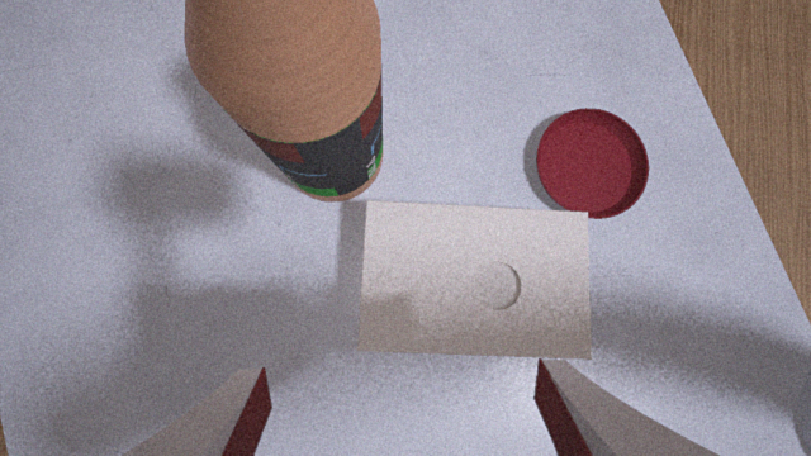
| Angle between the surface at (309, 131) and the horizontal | 90° |
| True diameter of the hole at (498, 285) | 23 millimetres |
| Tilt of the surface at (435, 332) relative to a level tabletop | 0° |
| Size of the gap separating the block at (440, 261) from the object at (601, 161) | 7 millimetres |
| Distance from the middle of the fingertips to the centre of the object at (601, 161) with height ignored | 151 millimetres |
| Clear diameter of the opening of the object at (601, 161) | 64 millimetres |
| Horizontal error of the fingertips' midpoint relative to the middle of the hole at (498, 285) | 55 millimetres |
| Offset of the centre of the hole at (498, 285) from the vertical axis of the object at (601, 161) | 98 millimetres |
